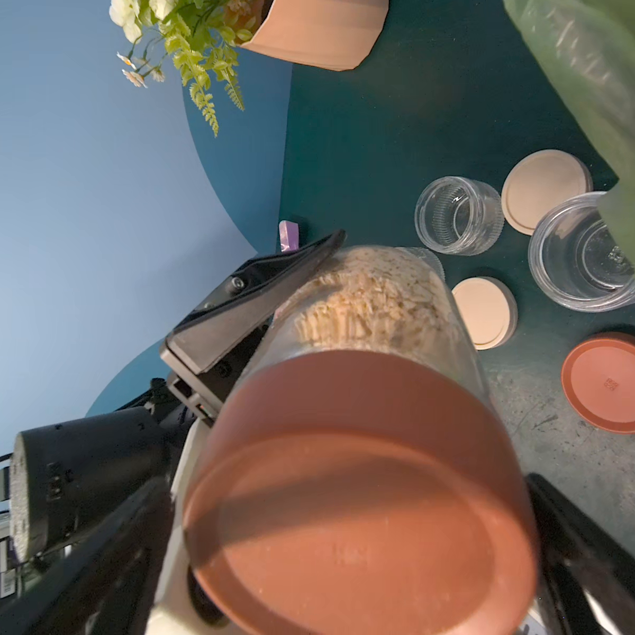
Image-frame direction for moving the beige lid located at <551, 177> into line with the gripper: left or right? Return JSON.
Answer: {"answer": "left"}
Which way — right or left — should the gripper move to back off from the rust-red lid located at <617, 378>? Return JSON.
Answer: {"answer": "left"}
To put the beige lid located at <551, 177> at the rust-red lid located at <617, 378>, which way in the frame must it move? Answer with up or down. Return JSON.
Answer: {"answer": "down"}
